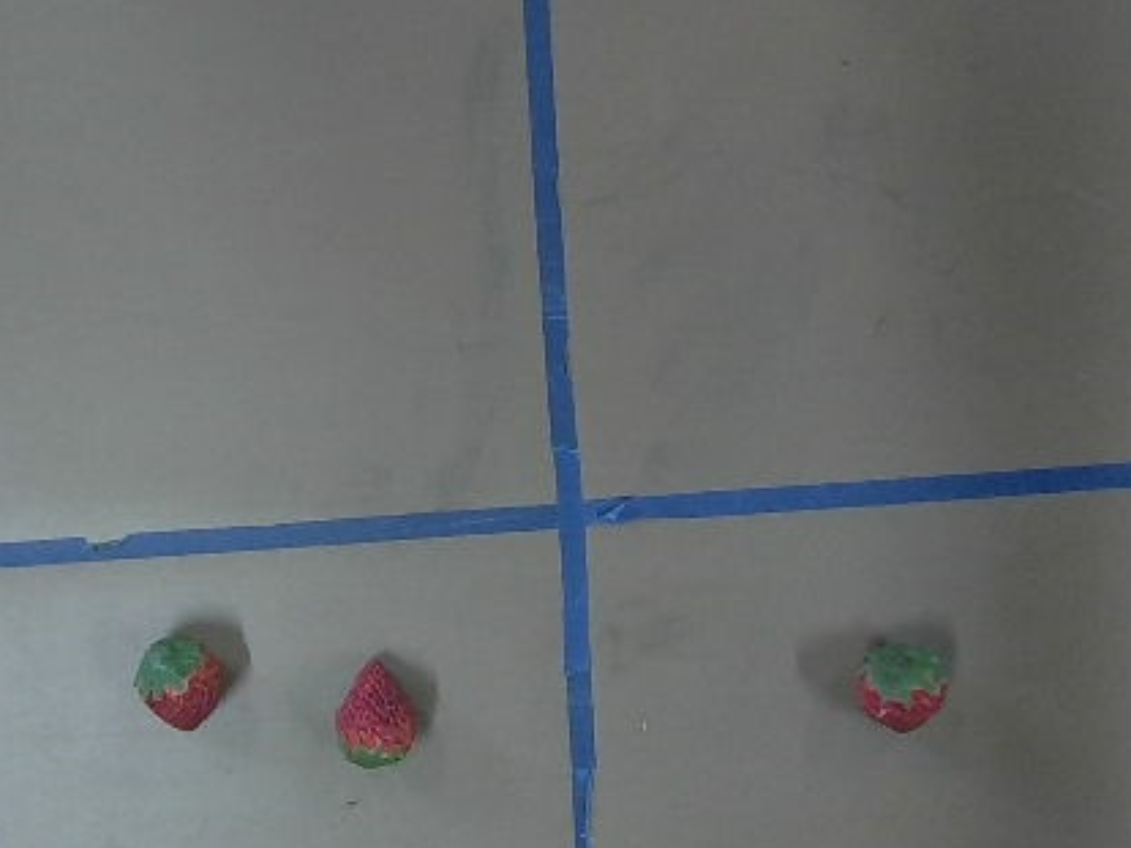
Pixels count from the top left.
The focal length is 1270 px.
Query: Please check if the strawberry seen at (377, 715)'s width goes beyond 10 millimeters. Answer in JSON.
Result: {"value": true}
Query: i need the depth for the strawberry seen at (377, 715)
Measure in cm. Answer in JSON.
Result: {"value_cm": 47.3}
